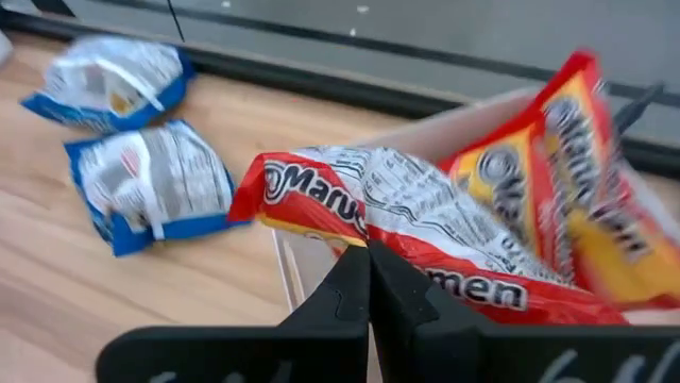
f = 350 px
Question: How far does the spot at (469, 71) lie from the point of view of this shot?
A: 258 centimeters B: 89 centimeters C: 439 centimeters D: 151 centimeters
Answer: D

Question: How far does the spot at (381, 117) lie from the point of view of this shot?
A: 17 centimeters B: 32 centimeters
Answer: B

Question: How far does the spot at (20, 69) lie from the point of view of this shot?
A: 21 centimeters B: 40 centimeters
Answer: B

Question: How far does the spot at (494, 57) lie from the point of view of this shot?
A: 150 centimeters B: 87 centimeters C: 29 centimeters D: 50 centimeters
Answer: A

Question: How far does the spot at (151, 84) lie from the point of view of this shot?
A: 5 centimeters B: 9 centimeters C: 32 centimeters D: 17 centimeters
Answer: C

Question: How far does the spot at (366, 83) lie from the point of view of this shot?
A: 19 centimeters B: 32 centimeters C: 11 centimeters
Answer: B

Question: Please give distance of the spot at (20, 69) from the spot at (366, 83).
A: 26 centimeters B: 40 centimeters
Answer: B

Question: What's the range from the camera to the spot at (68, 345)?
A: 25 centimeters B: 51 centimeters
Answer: A

